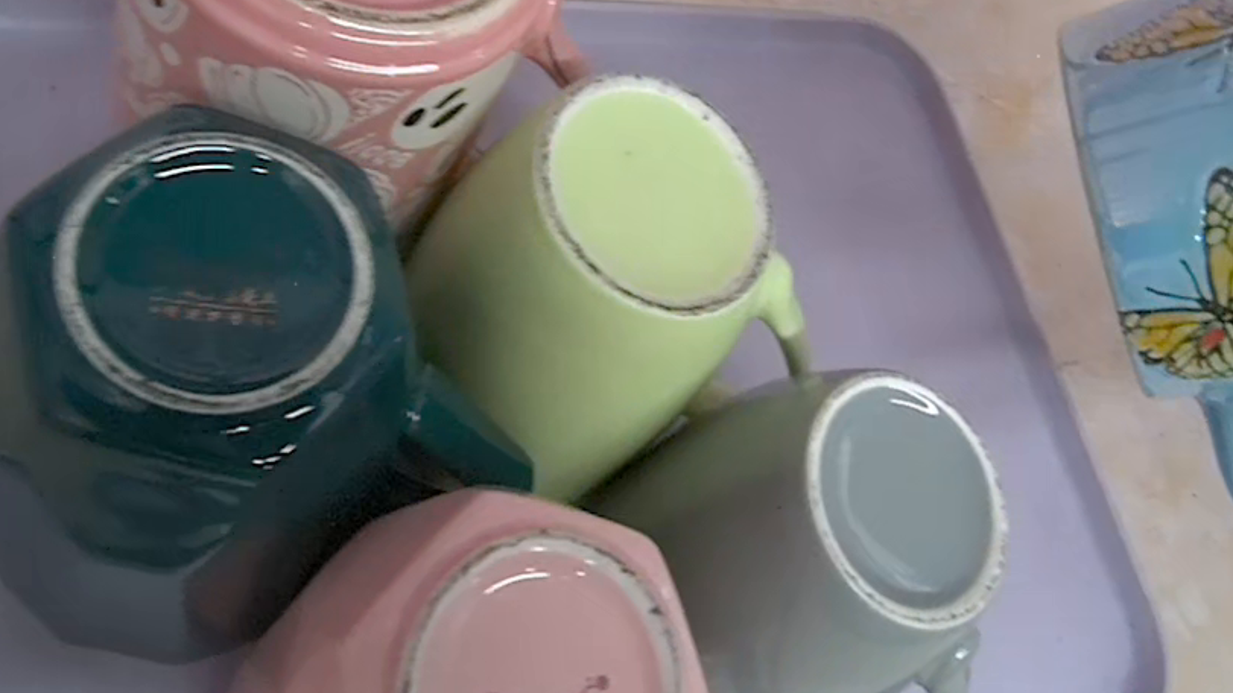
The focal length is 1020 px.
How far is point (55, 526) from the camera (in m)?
0.163
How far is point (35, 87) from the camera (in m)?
0.273
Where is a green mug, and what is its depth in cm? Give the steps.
Position in the image: (598, 262)
Opposite edges: (517, 126), (676, 417)
Apparent size = sqrt((676 - 517)^2 + (417 - 126)^2) = 332 px
Real size: about 7.2 cm
Depth = focal length * real size / apparent size = 1020 * 7.2 / 332 = 22.1 cm
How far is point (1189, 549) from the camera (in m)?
0.399
